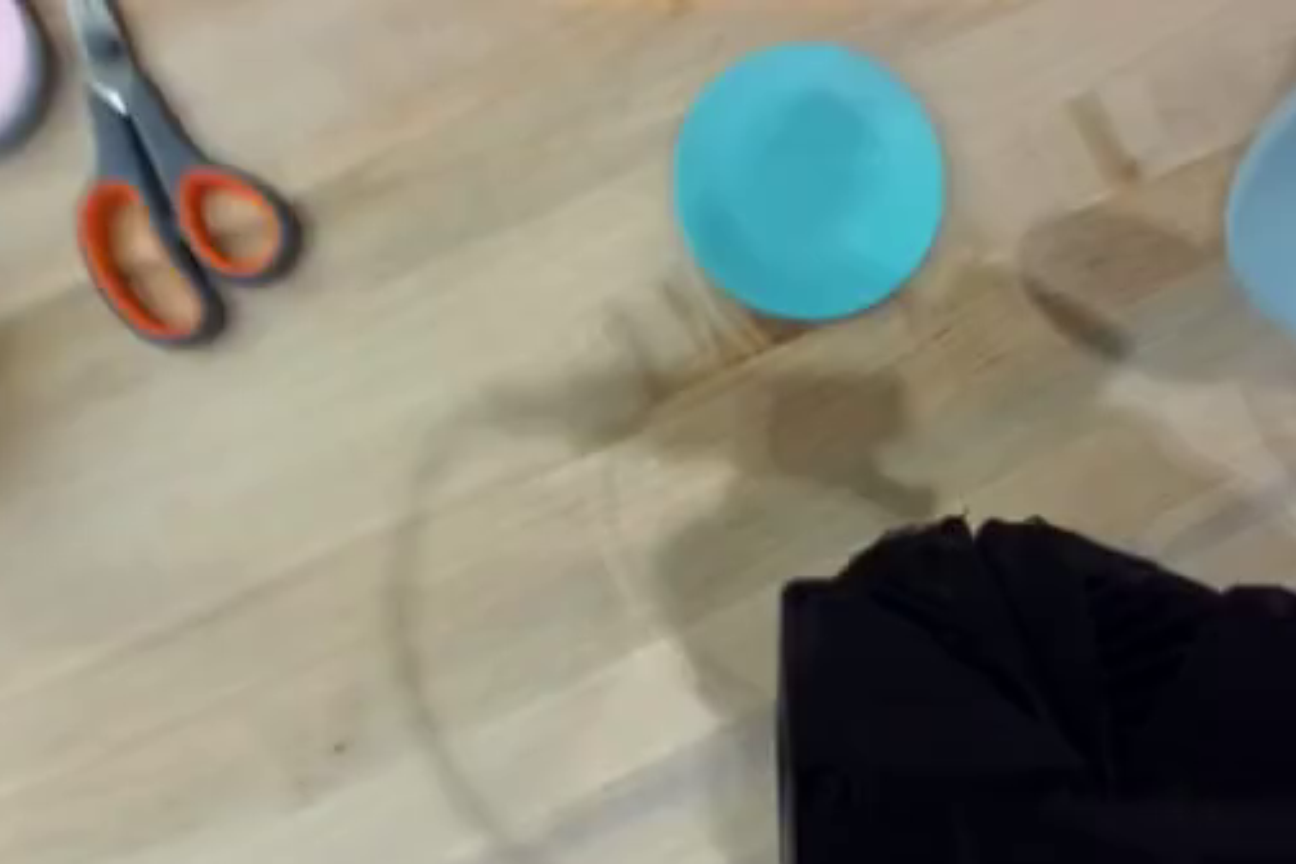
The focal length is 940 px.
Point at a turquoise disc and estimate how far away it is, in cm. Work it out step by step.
Pixel: (808, 178)
Edges: (675, 182), (945, 182)
Size in the image = 945 - 675 = 270 px
True size ≈ 11.5 cm
Depth = focal length * true size / size in the image = 940 * 11.5 / 270 = 40.0 cm
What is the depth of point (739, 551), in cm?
40.2
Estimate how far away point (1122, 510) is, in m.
0.415
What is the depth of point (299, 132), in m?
0.385
